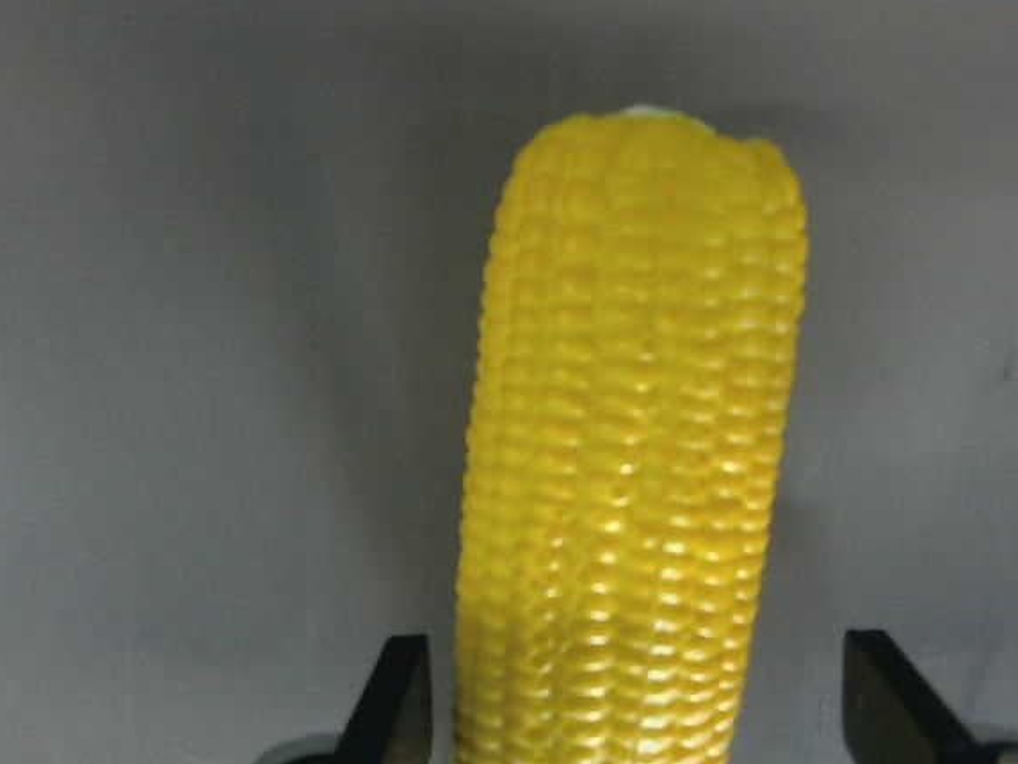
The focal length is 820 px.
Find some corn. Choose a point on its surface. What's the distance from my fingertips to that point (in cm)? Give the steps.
Where the fingertips would meet: at (630, 665), depth ≈ 16.0 cm
Corn: at (643, 278), depth ≈ 11.6 cm
Forward = object depth - fingertip depth = 11.6 - 16.0 = -4.4 cm
Right of the fingertips ≈ -0.2 cm
Down from the fingertips ≈ -7.1 cm
Straight-line distance = √(forward² + right² + down²) = √((-4.4)² + (-0.2)² + (-7.1)²) = 8.4 cm
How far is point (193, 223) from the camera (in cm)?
15.8
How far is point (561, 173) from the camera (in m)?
0.120
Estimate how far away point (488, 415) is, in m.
0.127
